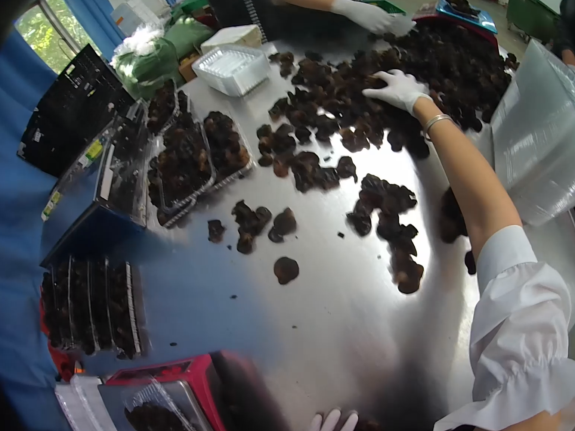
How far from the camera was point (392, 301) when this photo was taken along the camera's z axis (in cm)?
28.1

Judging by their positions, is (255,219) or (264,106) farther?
(264,106)

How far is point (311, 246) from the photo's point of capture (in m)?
0.344

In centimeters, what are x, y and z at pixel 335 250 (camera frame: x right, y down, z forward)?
(7.1, 5.2, 33.1)

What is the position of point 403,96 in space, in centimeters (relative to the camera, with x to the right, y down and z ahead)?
(19.4, -20.7, 31.8)

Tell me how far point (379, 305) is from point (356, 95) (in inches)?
15.16

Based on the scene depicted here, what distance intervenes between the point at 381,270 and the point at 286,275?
0.140 metres

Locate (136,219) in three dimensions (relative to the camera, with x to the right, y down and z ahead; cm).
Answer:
(-34.7, 0.9, 44.3)

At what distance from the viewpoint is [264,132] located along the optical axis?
0.436 meters

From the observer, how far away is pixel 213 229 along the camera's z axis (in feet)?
1.282

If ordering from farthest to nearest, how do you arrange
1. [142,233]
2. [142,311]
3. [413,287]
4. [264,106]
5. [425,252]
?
[264,106] → [142,233] → [142,311] → [425,252] → [413,287]

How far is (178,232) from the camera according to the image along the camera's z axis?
0.430m

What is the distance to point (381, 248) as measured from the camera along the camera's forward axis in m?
0.312

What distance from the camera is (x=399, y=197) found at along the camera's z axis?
0.316 m

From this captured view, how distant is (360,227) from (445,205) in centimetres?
14.9

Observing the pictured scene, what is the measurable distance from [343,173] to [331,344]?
0.268 m

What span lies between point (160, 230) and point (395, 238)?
454 mm

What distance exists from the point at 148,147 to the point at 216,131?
0.938ft

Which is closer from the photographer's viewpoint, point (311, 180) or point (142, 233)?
point (311, 180)

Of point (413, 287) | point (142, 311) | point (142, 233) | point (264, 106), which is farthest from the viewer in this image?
point (264, 106)

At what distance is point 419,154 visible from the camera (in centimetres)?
34.5

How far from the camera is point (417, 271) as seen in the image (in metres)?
0.277

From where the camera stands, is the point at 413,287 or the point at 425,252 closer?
the point at 413,287
